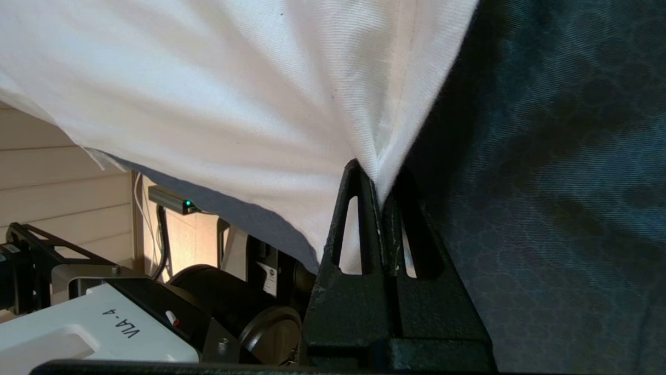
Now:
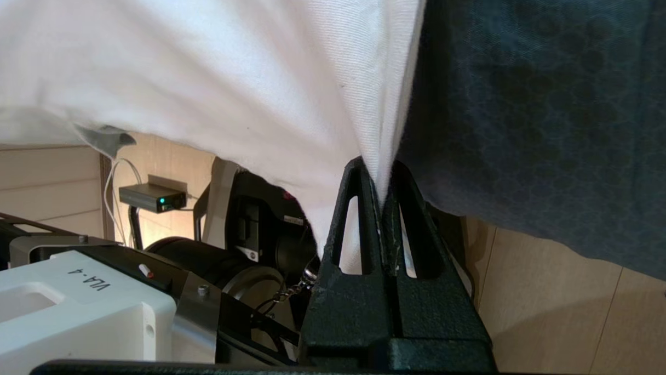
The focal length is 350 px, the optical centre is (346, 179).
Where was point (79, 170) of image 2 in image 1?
[112, 167]
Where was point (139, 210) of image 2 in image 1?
[166, 208]
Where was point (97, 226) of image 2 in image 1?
[127, 219]
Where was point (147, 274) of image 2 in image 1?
[173, 323]
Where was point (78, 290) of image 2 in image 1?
[111, 336]
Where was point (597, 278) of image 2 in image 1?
hidden
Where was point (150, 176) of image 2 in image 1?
hidden
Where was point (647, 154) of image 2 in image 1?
out of view
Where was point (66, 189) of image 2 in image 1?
[100, 184]
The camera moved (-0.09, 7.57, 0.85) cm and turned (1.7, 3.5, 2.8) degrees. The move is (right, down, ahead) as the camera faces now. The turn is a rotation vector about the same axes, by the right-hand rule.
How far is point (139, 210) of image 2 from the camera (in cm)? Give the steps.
Match in image 1: (166, 208)
Lens distortion: small
Without the rotation = (166, 208) rotated by (-1.7, -3.5, -2.8) degrees = (139, 229)
Disparity in y = 229 - 210 = 19 px
Pixels from centre = 229 - 179 = 50 px
Depth = (focal length * move down - pixels from centre * move ahead) / disparity = (350 * 7.57 - 50 * 0.85) / 19 = (2649.5 - 42.5) / 19 = 2607 / 19 = 137.2 cm
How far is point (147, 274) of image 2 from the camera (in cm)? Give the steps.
Match in image 1: (173, 323)
Lens distortion: small
Without the rotation = (173, 323) rotated by (-1.7, -3.5, -2.8) degrees = (151, 350)
Disparity in y = 350 - 274 = 76 px
Pixels from centre = 350 - 179 = 171 px
Depth = (focal length * move down - pixels from centre * move ahead) / disparity = (350 * 7.57 - 171 * 0.85) / 76 = (2649.5 - 145.35) / 76 = 2504.15 / 76 = 32.9 cm
